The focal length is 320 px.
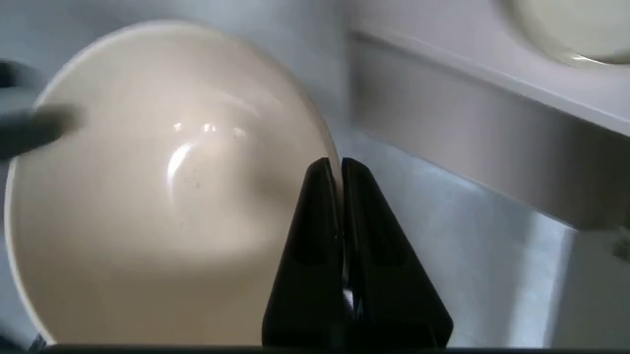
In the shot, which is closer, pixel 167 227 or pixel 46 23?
pixel 167 227

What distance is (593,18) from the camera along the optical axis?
0.255 metres

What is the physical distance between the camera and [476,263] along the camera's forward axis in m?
0.632

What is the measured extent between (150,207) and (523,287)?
682mm

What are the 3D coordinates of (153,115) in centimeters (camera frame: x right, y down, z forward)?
(-9.6, -3.7, 19.0)

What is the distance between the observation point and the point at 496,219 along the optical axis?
2.092 feet

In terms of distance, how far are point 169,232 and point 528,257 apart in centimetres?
66.9

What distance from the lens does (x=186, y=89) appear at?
0.600ft

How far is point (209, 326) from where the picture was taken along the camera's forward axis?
6.93 inches

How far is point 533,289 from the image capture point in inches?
24.14

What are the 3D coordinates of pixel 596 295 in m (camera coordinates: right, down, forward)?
(0.360, 0.152, 0.409)

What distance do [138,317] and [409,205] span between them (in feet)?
1.871

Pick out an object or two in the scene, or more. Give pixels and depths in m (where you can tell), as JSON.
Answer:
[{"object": "dish", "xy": [576, 29], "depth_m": 0.254}, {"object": "bowl", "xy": [167, 187]}]

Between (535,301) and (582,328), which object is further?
(535,301)

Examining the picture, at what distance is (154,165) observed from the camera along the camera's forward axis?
20.1cm

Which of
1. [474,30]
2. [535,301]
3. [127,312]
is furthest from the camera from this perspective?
[535,301]

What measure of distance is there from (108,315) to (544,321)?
726 mm

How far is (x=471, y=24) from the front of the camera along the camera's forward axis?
28.1 cm
